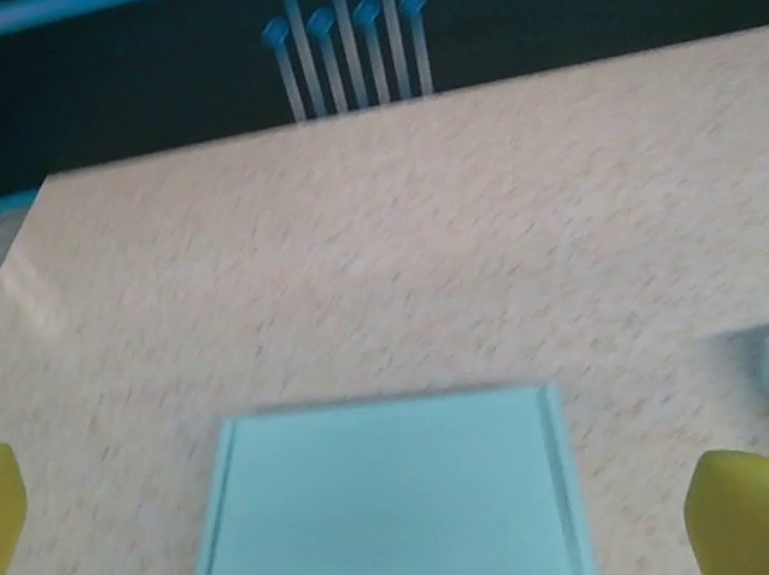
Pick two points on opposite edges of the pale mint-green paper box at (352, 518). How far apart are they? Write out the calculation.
Physical size ≈ 15.2 cm
Opposite edges: (206, 518), (583, 518)
Size in the image = 583 − 206 = 377 px
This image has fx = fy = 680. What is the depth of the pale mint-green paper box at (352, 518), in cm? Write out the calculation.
Depth = focal length × physical size ÷ size in the image = 680 × 15.2 ÷ 377 = 27.4 cm
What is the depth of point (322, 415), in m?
0.308
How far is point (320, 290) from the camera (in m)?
0.429
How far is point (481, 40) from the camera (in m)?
0.543
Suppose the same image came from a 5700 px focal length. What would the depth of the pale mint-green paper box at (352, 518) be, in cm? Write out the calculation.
Depth = focal length × physical size ÷ size in the image = 5700 × 15.2 ÷ 377 = 229.8 cm
